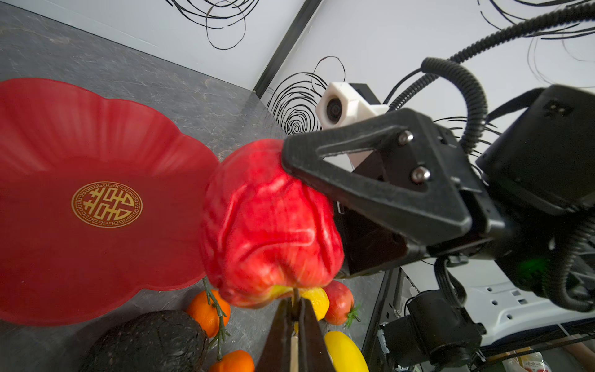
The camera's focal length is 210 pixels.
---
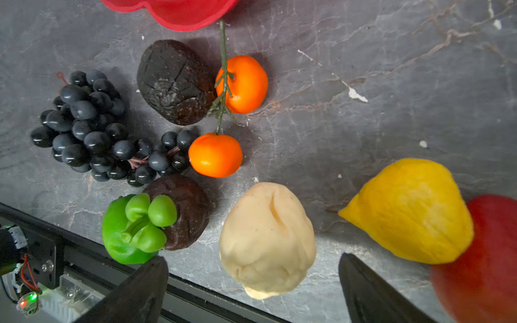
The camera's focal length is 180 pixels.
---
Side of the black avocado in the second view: left.
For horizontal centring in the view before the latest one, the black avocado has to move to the right.
